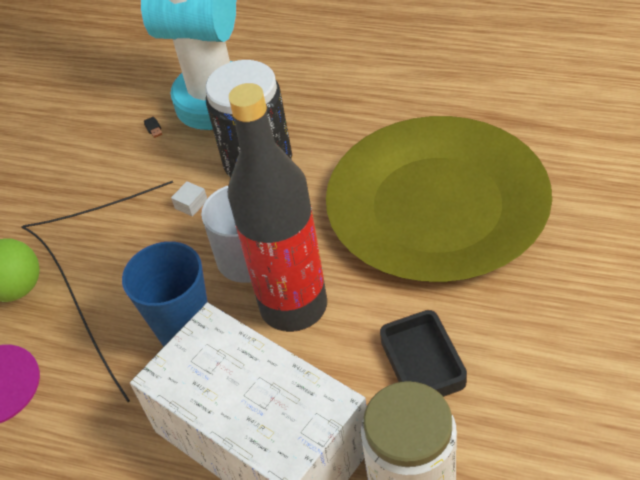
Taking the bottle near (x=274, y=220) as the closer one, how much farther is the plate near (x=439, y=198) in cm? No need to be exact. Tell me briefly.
Looks like 23 cm.

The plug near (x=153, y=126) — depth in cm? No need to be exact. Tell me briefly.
119 cm or so.

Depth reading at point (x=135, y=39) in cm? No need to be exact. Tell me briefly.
Looks like 133 cm.

